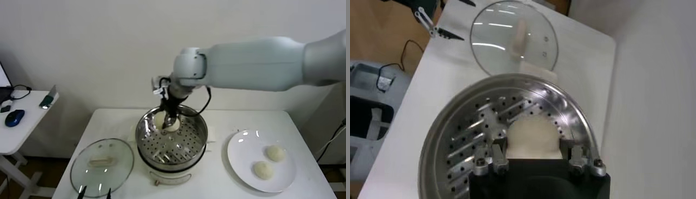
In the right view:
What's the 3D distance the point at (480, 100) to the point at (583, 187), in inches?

10.5 inches

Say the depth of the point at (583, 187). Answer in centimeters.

13.1 centimeters

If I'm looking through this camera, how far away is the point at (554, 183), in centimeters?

13.0 centimeters

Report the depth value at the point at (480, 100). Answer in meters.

0.355 meters

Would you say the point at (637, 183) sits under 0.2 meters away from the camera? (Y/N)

N

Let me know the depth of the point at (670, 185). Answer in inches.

14.1 inches

